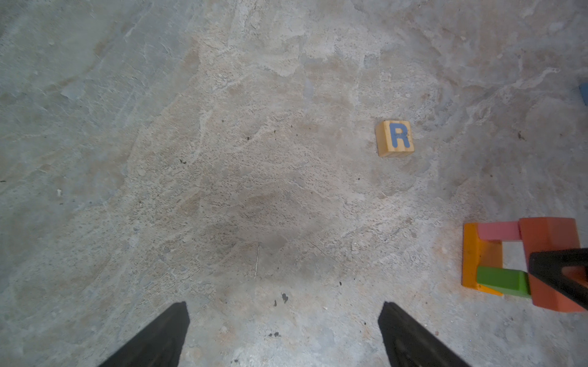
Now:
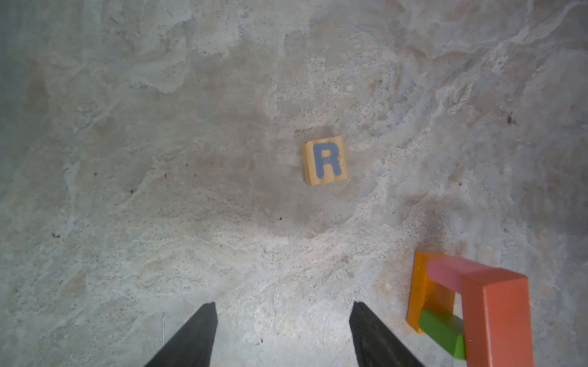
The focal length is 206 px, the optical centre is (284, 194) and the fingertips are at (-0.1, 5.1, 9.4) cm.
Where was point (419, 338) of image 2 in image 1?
[473, 303]
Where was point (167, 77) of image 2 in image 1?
[284, 66]
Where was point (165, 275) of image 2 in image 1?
[264, 209]
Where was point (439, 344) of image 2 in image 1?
[500, 289]
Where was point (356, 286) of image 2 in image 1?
[418, 245]
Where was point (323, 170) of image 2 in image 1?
[397, 142]
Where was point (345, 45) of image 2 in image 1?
[404, 68]
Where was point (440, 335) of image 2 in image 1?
[501, 279]
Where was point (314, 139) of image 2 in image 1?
[389, 120]
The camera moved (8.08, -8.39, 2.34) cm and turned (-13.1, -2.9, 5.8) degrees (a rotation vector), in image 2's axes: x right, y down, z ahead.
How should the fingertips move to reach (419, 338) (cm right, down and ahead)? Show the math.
Match in image 1: (473, 303)
Lens distortion: small
Corrected for the turn = (473, 303) rotated by (13.1, 2.9, -5.8) degrees = (484, 233)
Disparity in y = 233 - 338 = -105 px
Pixels from centre = 233 - 194 = 39 px
Depth = (focal length · move down - pixels from centre · move ahead) / disparity = (206 · (-8.39) - 39 · 2.34) / (-105) = (-1728.34 - 91.26) / (-105) = -1819.6 / (-105) = 17.3 cm
Right of the camera ≈ 11.4 cm
Down from the camera ≈ 11.3 cm
From the fingertips = (right, down, depth) - fingertips = (11.4, 11.3, 17.3) - (-0.1, 5.1, 9.4) = (11.5, 6.2, 7.9) cm
Between the fingers? no
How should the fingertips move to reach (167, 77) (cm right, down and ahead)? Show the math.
Match in image 1: (284, 66)
Lens distortion: small
Corrected for the turn = (284, 66) rotated by (13.1, 2.9, -5.8) degrees = (277, -11)
Disparity in x = 277 - 167 = 110 px
Pixels from centre = 277 - 284 = -7 px
Depth = (focal length · move right - pixels from centre · move ahead) / disparity = (206 · 8.08 - (-7) · 2.34) / 110 = (1664.48 - (-16.38)) / 110 = 1680.86 / 110 = 15.3 cm
Right of the camera ≈ -8.7 cm
Down from the camera ≈ -8.2 cm
From the fingertips = (right, down, depth) - fingertips = (-8.7, -8.2, 15.3) - (-0.1, 5.1, 9.4) = (-8.6, -13.3, 5.9) cm
Between the fingers? no
